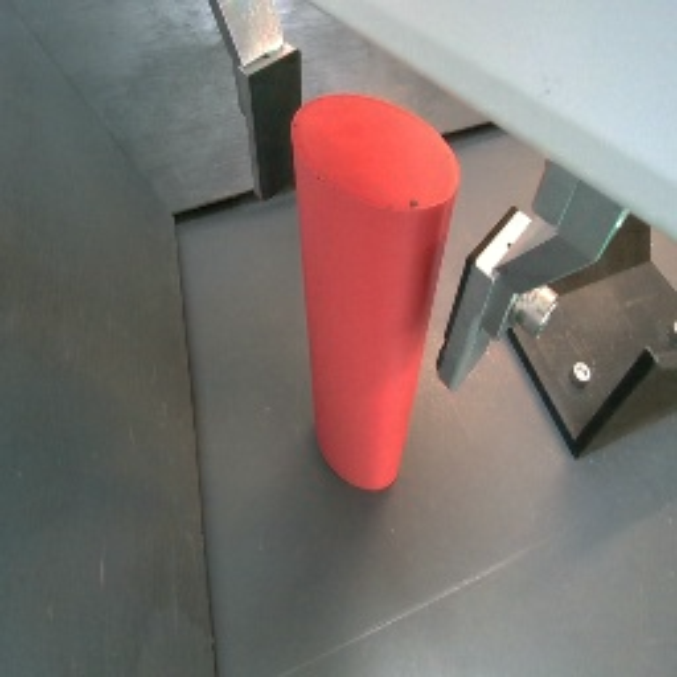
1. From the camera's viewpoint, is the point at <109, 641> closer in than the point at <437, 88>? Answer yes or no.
Yes.
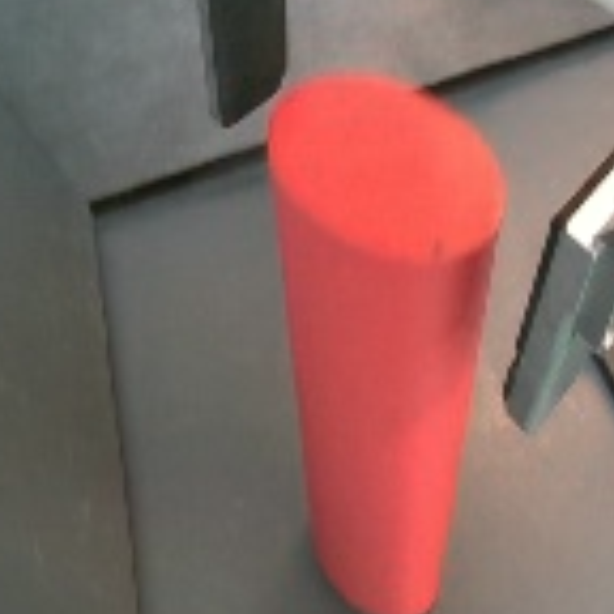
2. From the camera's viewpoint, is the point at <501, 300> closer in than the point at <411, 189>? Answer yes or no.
No.
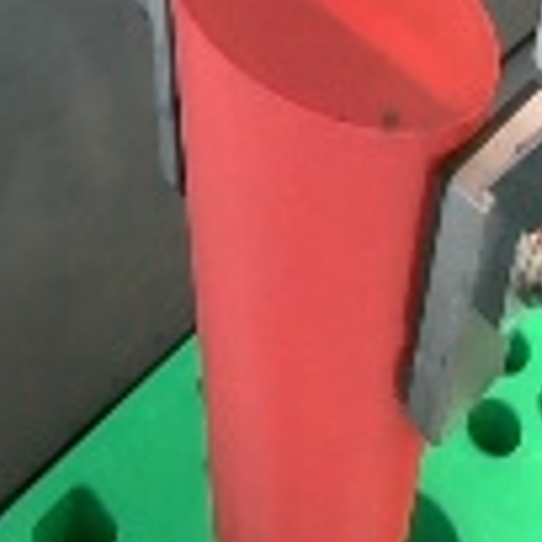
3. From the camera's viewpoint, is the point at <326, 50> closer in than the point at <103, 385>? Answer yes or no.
Yes.
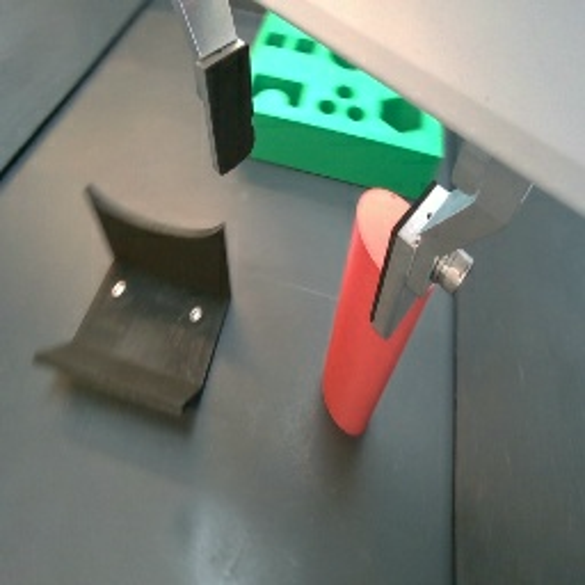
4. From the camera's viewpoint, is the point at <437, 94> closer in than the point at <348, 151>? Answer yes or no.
Yes.
